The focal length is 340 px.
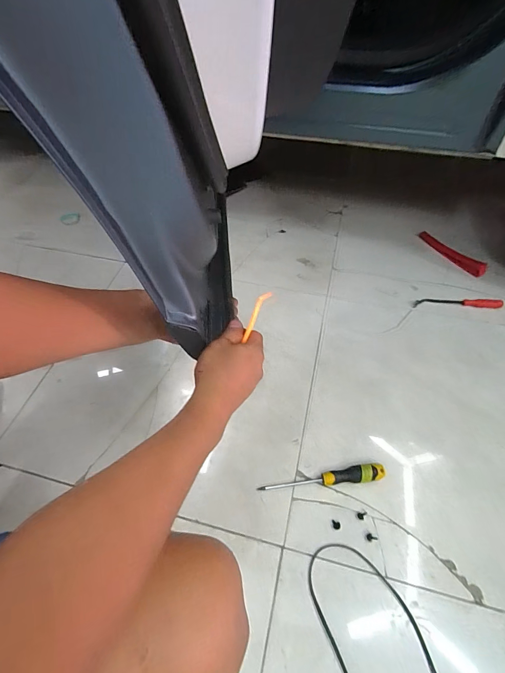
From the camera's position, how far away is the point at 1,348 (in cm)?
27.8

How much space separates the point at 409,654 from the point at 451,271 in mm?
874

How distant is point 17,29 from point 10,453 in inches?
28.85

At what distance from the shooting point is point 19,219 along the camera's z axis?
3.801 ft

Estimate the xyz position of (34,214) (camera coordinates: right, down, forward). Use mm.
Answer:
(-746, -418, 1176)

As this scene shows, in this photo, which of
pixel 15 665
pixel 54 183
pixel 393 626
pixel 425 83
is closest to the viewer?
pixel 15 665

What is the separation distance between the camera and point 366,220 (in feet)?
3.74

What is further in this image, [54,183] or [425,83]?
[54,183]

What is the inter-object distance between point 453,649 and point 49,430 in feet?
2.63

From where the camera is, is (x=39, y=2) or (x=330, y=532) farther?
(x=330, y=532)

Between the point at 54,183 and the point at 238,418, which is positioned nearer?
the point at 238,418

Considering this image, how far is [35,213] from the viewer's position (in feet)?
3.86

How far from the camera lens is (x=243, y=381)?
1.146 feet

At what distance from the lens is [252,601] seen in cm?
52.7

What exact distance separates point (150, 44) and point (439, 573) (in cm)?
75.0

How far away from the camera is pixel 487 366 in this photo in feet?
2.56

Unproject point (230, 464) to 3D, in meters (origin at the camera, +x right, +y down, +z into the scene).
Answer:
(-0.043, 0.247, 0.660)

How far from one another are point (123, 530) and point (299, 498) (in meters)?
0.46

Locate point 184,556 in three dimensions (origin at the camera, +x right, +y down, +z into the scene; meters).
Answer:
(-0.056, 0.179, 0.279)

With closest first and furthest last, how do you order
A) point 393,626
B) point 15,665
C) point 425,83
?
point 15,665 → point 393,626 → point 425,83

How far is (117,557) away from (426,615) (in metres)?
0.55

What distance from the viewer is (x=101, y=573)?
0.702 ft

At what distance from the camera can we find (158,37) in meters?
0.18
